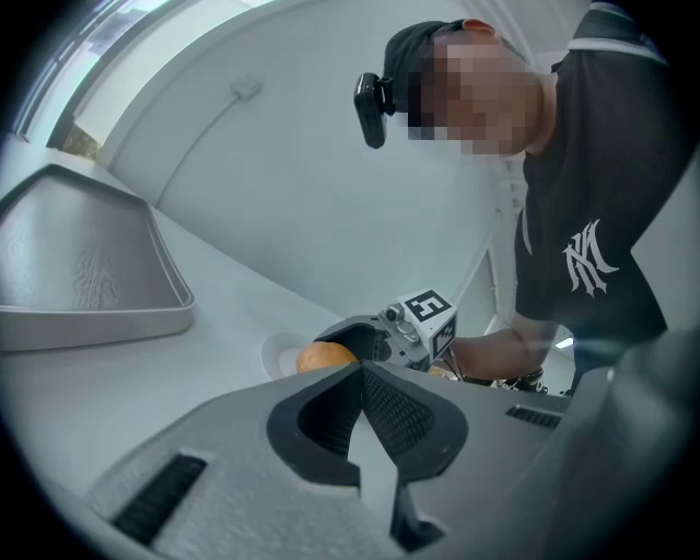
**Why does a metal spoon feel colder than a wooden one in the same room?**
Metal conducts heat away from your hand faster than wood does.

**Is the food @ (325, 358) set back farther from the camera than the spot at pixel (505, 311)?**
no

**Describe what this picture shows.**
A fisheye view past a gripper's dark jaws shows a person in a black shirt leaning over a white table, with a second gripper next to a round orange item and a tray off to one side.

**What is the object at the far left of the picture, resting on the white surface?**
A grey tray with a wood-grain pattern.

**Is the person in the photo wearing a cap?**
Yes, the person has a dark cap on.

